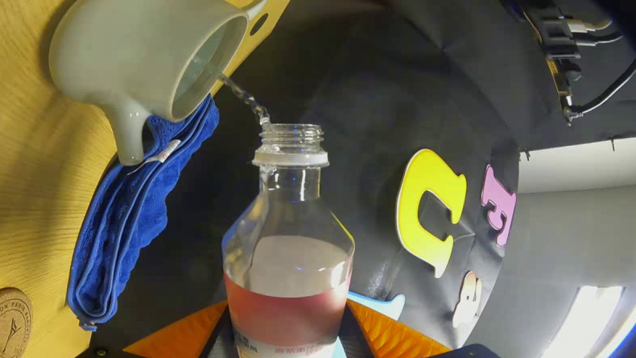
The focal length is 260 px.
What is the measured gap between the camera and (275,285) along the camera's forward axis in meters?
0.085

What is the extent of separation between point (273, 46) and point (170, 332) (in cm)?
65.7

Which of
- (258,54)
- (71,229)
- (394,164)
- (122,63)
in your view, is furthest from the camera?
(394,164)

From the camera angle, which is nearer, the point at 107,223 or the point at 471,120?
the point at 107,223

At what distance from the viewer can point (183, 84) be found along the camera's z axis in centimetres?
10.1

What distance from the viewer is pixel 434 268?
0.667m

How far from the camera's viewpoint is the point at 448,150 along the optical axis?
759 mm

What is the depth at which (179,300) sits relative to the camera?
0.363 metres

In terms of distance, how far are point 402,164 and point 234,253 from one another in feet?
1.971

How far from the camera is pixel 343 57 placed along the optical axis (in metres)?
0.635

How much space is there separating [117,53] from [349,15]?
87.4cm

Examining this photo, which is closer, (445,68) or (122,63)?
(122,63)

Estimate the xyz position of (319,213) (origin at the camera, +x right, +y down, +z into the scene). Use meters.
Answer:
(0.001, 0.015, 0.102)

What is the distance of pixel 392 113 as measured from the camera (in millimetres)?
659

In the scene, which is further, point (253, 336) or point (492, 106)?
point (492, 106)

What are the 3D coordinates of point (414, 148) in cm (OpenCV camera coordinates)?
(26.2, -9.4, 66.8)

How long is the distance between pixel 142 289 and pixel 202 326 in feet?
1.250

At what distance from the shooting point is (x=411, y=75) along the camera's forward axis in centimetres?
74.3

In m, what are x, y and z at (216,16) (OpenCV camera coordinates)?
(-0.031, -0.062, 0.066)

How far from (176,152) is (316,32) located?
1.982 ft

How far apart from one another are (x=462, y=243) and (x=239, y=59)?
88.3 cm

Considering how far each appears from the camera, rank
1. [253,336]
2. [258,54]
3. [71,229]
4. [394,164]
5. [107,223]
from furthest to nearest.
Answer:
[394,164]
[258,54]
[107,223]
[71,229]
[253,336]

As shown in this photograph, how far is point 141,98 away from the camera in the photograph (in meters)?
0.069
